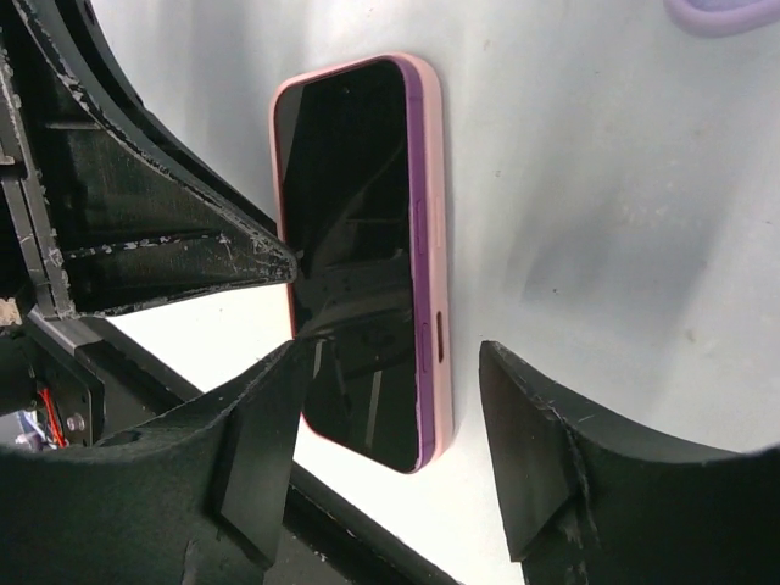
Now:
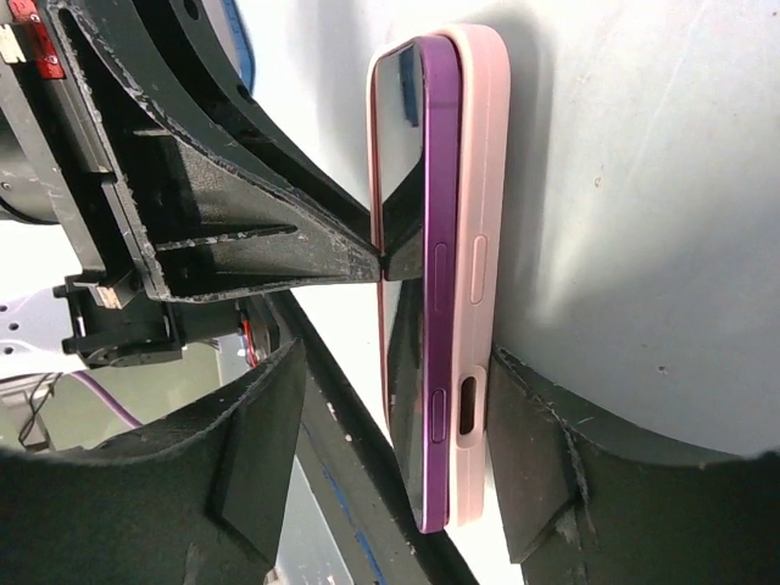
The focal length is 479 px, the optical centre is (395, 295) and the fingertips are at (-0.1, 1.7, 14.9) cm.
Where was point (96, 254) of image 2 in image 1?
out of view
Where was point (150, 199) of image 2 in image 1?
[60, 199]
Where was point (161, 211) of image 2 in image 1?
[67, 214]
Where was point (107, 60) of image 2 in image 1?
[42, 43]
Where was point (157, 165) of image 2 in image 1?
[64, 163]
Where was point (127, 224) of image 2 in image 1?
[30, 228]
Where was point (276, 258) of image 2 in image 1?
[193, 266]
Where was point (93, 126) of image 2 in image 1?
[7, 111]
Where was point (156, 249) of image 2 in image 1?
[65, 256]
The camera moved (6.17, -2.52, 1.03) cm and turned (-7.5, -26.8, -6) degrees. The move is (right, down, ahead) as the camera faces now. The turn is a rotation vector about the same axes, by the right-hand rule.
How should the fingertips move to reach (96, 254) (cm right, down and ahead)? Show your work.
Match in image 1: out of view, so can't triangulate
Depth ≈ 16.4 cm
Right of the camera ≈ -10.4 cm
Down from the camera ≈ -1.4 cm
From the fingertips = (right, down, depth) - fingertips = (-10.4, -1.4, 16.4) - (-0.1, 1.7, 14.9) = (-10.3, -3.1, 1.5) cm
If I closed now, would that point be between the fingertips? no
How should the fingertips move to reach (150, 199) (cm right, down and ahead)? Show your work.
Match in image 1: (60, 199)
Lens distortion: small
Corrected for the turn = (60, 199) rotated by (7.5, 26.8, 6) degrees = (333, 134)
Shift in x = 333 - 150 = 183 px
Pixels from centre = 333 - 395 = -62 px
Depth = (focal length · move right - pixels from centre · move ahead) / shift = (479 · 6.17 - (-62) · 1.03) / 183 = (2955.43 - (-63.86)) / 183 = 3019.29 / 183 = 16.5 cm
Right of the camera = (x - centre x) · depth / focal length = (150 - 395) · 16.5 / 479 = -8.4 cm
Down from the camera = (y - centre y) · depth / focal length = (199 - 295) · 16.5 / 479 = -3.3 cm
From the fingertips = (right, down, depth) - fingertips = (-8.4, -3.3, 16.5) - (-0.1, 1.7, 14.9) = (-8.3, -5.0, 1.6) cm
If I closed now, would that point be between the fingertips? no
